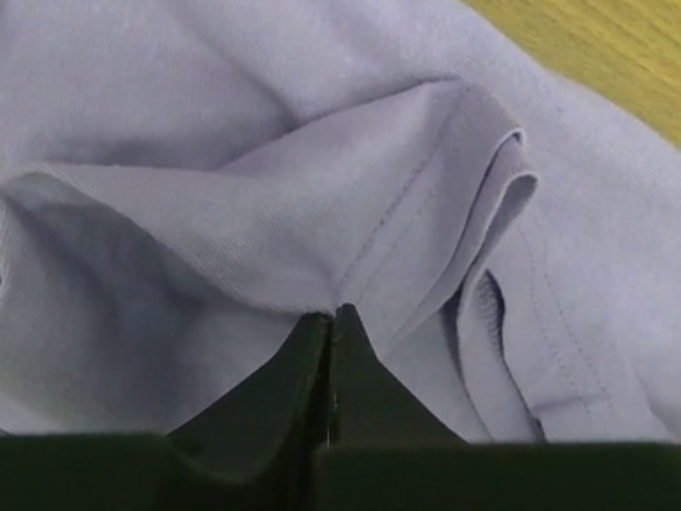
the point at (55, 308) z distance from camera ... 130 mm
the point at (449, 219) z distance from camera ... 151 mm
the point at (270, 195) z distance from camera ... 131 mm
